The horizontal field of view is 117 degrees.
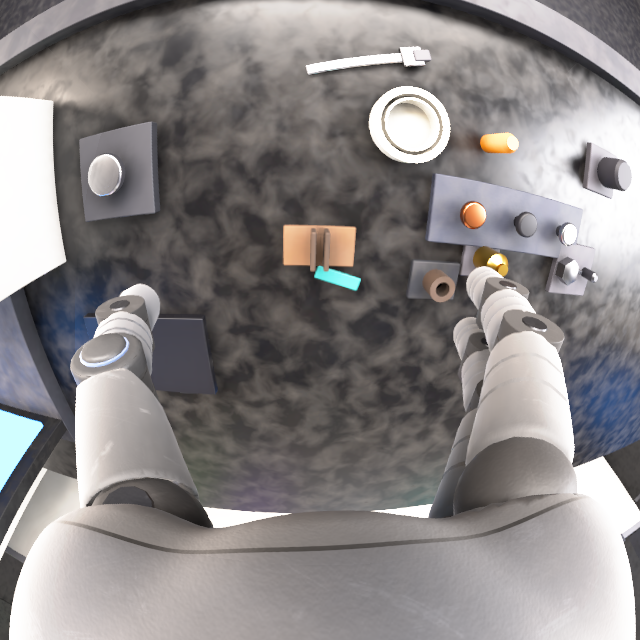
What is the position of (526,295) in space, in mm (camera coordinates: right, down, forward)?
(88, -10, 113)

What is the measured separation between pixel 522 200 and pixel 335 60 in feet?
1.01

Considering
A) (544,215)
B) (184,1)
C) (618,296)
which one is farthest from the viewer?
(618,296)

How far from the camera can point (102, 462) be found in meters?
0.05

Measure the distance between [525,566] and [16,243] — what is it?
49.9cm

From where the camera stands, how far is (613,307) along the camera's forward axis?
0.45 m

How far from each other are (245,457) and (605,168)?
0.83 m

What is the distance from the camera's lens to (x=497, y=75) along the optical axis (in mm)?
280

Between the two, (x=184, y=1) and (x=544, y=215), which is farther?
(x=544, y=215)

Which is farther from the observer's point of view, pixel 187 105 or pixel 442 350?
pixel 442 350

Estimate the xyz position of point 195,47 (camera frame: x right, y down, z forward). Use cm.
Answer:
(-15.4, -33.6, 25.9)

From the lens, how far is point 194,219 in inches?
14.42

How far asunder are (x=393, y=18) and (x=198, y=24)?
24.3 cm

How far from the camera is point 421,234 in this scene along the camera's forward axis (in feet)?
1.27

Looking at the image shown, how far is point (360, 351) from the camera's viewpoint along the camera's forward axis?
46.7cm

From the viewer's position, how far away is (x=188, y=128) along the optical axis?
311 mm

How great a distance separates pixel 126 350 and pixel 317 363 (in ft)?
1.30

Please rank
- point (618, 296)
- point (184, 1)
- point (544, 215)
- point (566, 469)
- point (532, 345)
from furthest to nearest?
point (618, 296) > point (544, 215) > point (184, 1) > point (532, 345) > point (566, 469)

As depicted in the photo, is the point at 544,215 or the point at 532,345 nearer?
the point at 532,345

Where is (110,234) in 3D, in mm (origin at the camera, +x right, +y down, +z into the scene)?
(-299, -122, 365)

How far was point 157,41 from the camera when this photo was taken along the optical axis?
0.25 meters

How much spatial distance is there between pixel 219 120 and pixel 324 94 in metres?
0.13

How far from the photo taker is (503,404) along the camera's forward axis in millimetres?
57
